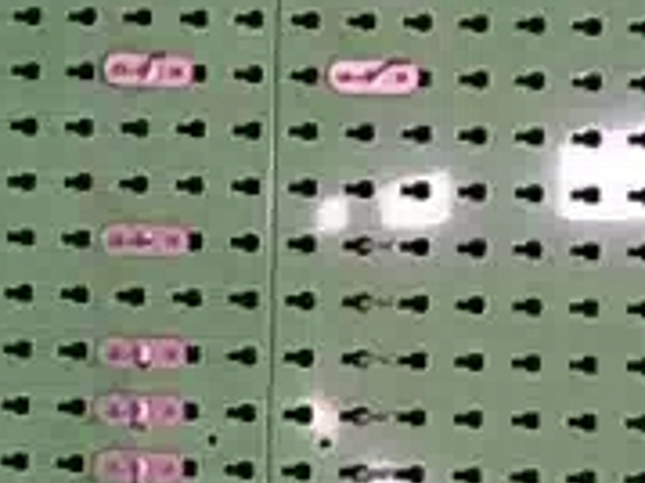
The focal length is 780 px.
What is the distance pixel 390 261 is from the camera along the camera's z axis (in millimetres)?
718

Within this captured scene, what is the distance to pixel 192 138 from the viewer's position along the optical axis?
2.243 feet

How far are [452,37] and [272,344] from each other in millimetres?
317

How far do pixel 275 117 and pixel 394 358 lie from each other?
238mm

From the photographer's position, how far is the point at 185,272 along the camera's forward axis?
0.68 m

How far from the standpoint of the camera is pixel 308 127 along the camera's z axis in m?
0.73

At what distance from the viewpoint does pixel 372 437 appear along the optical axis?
2.346 feet

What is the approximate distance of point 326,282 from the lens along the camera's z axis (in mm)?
707

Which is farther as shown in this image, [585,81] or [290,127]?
[585,81]

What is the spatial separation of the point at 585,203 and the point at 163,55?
0.40m

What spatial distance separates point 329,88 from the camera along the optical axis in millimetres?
709

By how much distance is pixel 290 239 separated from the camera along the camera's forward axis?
2.301 ft

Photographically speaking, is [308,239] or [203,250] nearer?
[203,250]

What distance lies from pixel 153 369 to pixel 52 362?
0.296 ft

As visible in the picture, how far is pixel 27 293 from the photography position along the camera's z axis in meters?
0.69

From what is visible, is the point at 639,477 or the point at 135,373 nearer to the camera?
the point at 135,373

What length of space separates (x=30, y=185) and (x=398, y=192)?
0.33 metres

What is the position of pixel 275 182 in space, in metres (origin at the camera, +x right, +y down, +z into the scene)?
(-0.043, -0.053, 0.699)

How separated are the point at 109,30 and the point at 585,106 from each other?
1.406 feet

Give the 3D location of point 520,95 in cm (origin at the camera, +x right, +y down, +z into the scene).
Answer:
(17.0, -13.0, 74.0)

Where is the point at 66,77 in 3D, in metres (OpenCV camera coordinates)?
(-0.227, -0.147, 0.664)
